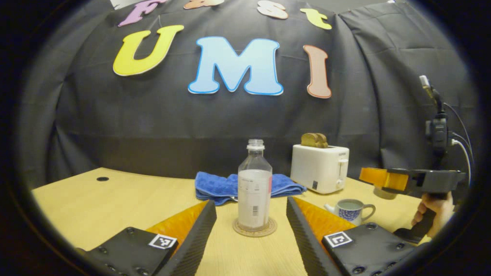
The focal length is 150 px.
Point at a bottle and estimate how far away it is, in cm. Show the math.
Pixel: (256, 168)
Opposite edges: (238, 184), (271, 184)
Size in the image = 271 - 238 = 33 px
Actual size ≈ 6.0 cm
Depth = focal length * actual size / size in the image = 150 * 6.0 / 33 = 27.3 cm
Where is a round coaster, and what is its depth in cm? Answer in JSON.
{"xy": [253, 234], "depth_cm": 24.1}
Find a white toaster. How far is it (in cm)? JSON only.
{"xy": [318, 162], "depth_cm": 46.2}
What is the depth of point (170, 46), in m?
0.589
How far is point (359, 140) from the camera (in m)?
0.655
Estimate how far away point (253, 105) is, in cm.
59.3
